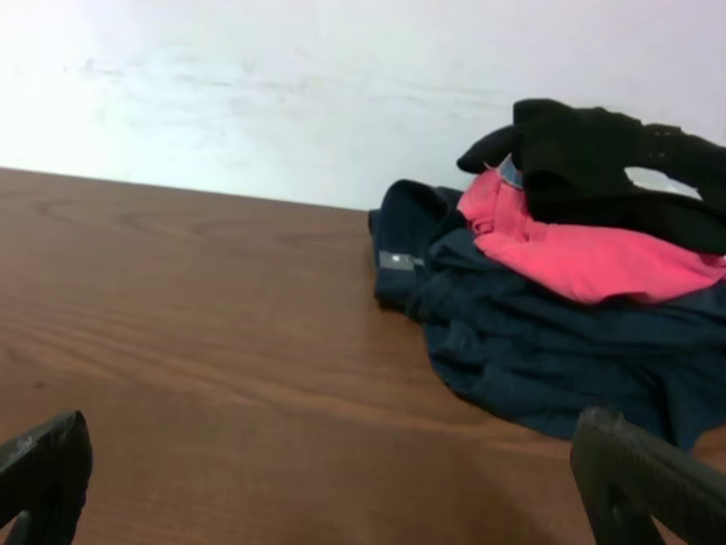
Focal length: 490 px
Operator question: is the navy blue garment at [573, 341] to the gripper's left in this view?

No.

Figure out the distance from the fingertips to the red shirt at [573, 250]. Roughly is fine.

~30 centimeters.

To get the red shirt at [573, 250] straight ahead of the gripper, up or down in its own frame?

Down.

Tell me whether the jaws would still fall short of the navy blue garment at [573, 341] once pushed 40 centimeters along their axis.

No.

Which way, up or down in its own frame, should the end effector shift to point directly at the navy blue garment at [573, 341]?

Down.

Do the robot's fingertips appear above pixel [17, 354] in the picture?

No.

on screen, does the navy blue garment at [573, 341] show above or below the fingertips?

Above.

